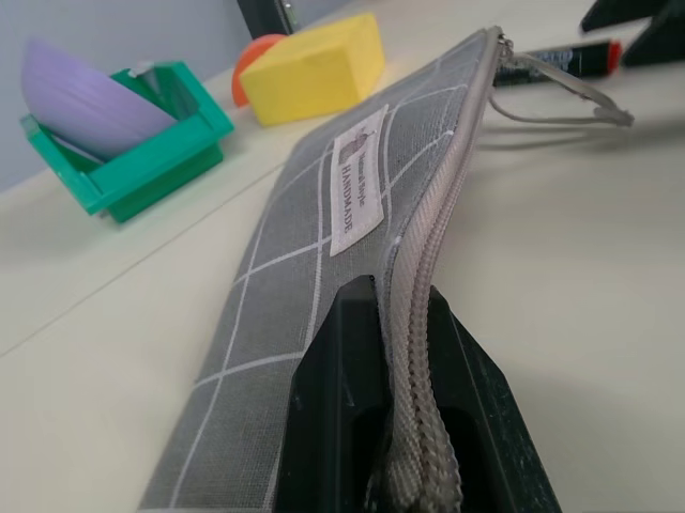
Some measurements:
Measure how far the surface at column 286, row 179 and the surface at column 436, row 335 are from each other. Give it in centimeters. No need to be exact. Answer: About 15 cm
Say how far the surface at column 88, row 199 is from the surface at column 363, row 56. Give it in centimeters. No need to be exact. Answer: About 24 cm
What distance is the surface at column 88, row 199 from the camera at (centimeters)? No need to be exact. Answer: About 29 cm
